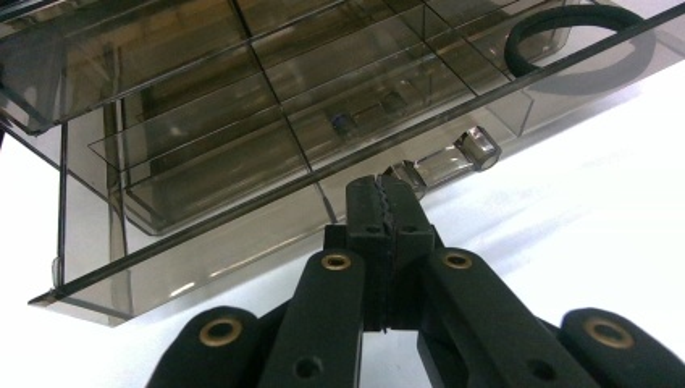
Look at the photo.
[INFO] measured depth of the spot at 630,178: 0.143 m
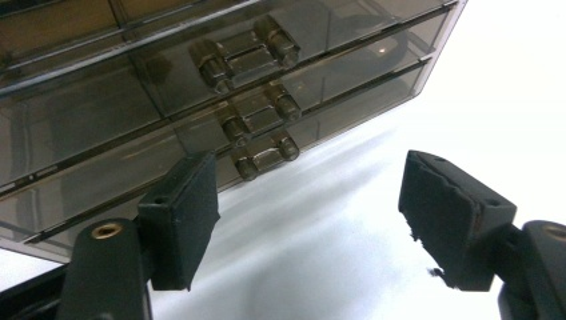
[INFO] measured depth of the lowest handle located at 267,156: 0.159 m
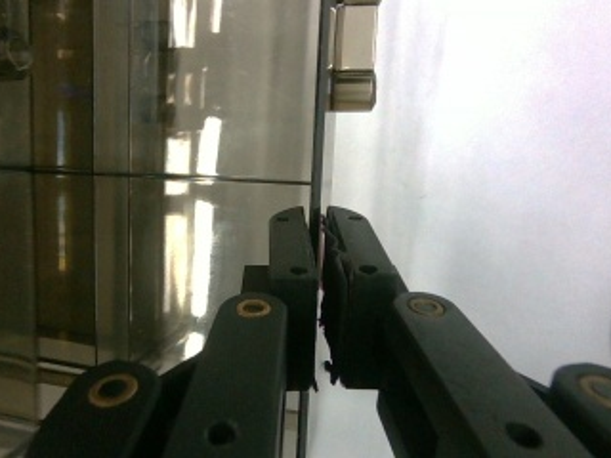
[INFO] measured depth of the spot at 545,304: 0.154 m
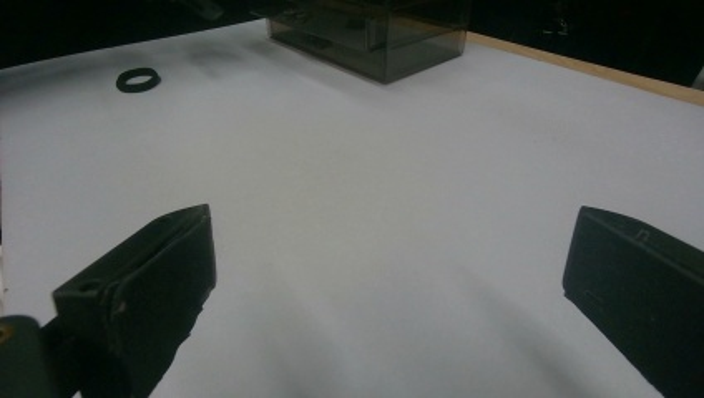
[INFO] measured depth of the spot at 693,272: 0.066 m
